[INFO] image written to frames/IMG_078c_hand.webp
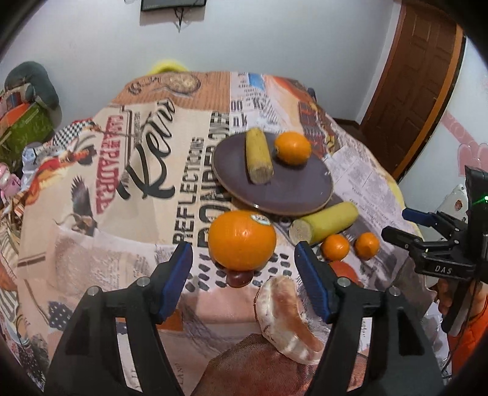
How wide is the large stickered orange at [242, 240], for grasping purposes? roughly 6.3 cm
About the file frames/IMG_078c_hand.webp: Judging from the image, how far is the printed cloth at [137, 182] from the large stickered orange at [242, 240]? I get 17.4 cm.
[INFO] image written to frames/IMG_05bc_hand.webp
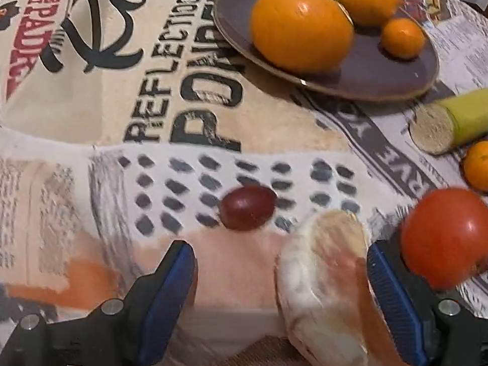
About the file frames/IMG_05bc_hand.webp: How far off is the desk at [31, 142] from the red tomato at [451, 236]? Somewhere around 23.1 cm.
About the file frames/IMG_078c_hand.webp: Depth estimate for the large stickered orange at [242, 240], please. Close to 15.7 cm.
